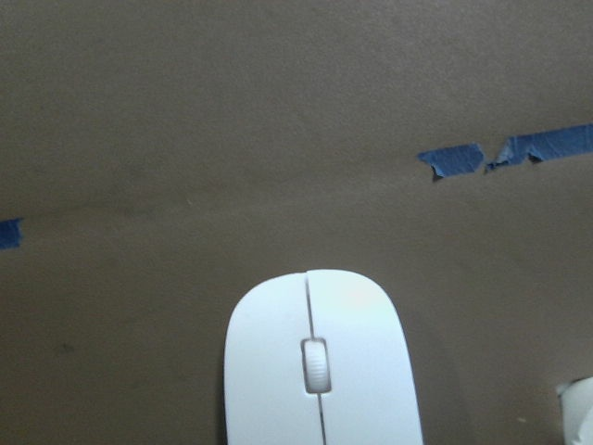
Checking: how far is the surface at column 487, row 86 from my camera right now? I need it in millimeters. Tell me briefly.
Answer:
Roughly 148 mm from the viewpoint.
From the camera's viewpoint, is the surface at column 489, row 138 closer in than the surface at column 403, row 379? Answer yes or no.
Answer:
no
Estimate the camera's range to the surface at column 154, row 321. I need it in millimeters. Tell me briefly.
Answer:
About 148 mm.
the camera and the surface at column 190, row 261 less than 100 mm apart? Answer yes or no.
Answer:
no
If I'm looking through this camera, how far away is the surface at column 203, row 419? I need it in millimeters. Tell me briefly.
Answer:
Its depth is about 146 mm.
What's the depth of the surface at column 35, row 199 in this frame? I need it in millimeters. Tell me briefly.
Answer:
It's about 151 mm away.
